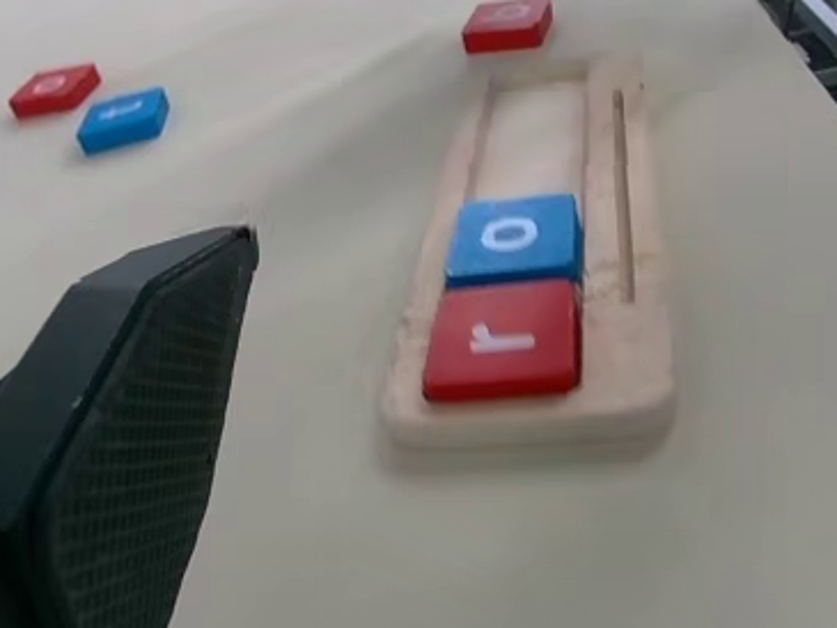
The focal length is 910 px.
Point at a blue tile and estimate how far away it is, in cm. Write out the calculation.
Position in the image: (523, 237)
Edges: (453, 244), (581, 237)
Span in pixels = √((581 − 453)² + (244 − 237)²) = 128 px
Physical span ≈ 3.0 cm
Depth = focal length × physical span ÷ span in pixels = 910 × 3.0 ÷ 128 = 21.3 cm
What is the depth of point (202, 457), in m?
0.082
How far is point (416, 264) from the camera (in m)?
0.234
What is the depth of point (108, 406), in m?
0.065
